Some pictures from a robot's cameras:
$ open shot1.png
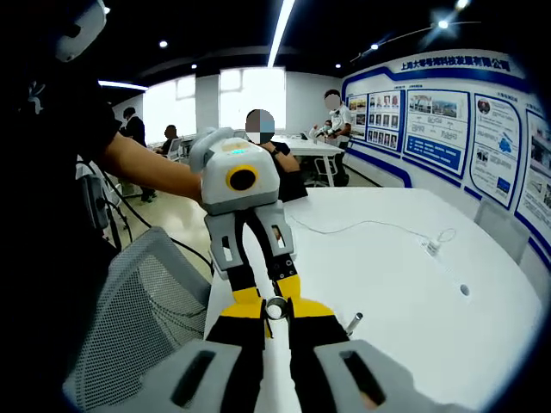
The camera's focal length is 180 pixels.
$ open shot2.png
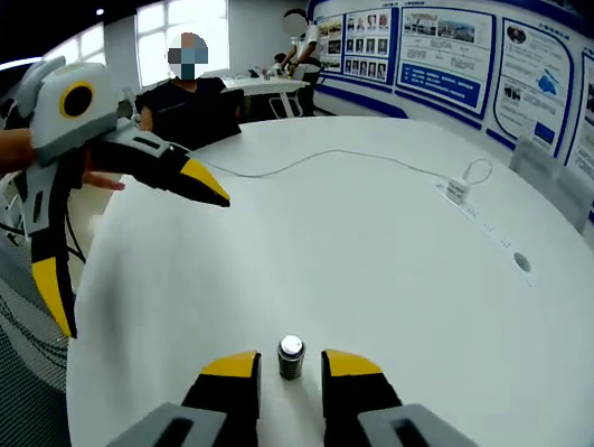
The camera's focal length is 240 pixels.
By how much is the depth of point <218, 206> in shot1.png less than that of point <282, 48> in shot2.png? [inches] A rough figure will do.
134
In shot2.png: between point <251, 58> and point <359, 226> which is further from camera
point <251, 58>
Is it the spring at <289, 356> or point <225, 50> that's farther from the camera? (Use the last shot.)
point <225, 50>
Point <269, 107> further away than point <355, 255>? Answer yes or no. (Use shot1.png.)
Yes.
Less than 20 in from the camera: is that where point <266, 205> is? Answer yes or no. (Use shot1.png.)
Yes.
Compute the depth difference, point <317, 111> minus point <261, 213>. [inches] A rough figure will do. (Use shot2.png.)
149
